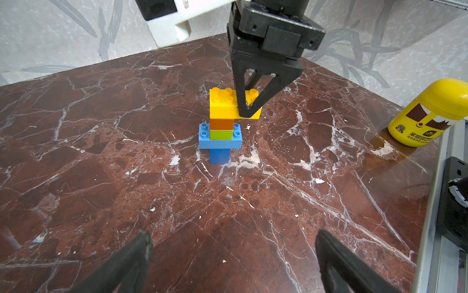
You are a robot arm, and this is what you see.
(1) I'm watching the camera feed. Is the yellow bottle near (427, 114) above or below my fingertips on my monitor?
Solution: Above
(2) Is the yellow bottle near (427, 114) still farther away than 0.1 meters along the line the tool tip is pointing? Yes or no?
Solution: Yes
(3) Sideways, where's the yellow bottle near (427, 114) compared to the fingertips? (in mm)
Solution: Right by 369 millimeters
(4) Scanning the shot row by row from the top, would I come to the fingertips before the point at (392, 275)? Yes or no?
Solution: Yes
